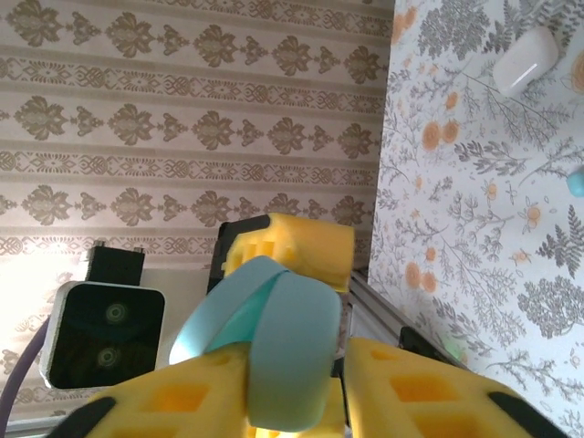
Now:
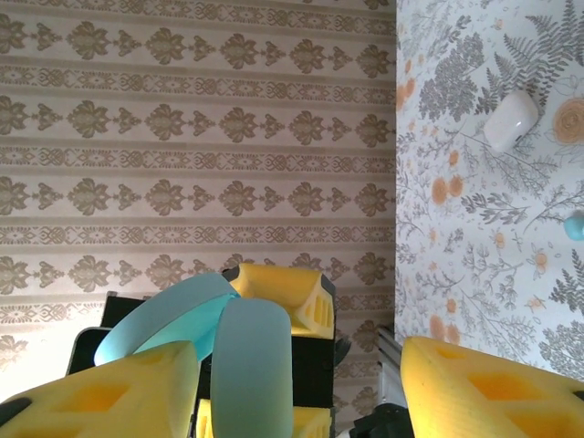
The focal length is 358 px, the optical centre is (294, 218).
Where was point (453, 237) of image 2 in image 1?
[440, 185]
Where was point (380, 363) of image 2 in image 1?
[351, 304]
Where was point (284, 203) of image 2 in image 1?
[263, 139]
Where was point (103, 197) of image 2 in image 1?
[58, 120]
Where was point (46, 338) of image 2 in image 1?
[1, 273]
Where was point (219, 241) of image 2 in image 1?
[192, 176]
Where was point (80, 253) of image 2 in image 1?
[35, 182]
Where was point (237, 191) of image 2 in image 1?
[213, 122]
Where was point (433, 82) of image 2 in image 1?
[438, 13]
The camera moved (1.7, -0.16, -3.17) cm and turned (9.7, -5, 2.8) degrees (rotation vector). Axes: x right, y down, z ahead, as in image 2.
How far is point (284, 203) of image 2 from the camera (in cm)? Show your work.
Match in image 1: (263, 139)
Lens distortion: small
Corrected for the turn = (263, 139) rotated by (-9.7, 5, -2.8) degrees = (292, 202)
Shift in x = 292 - 284 = 8 px, too small to triangulate
Depth ≈ 70.8 cm
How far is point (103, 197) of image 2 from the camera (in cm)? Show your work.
Match in image 1: (58, 120)
Lens distortion: small
Corrected for the turn = (58, 120) rotated by (-9.7, 5, -2.8) degrees = (103, 196)
Shift in y = 196 - 197 = -1 px, too small to triangulate
Depth ≈ 65.4 cm
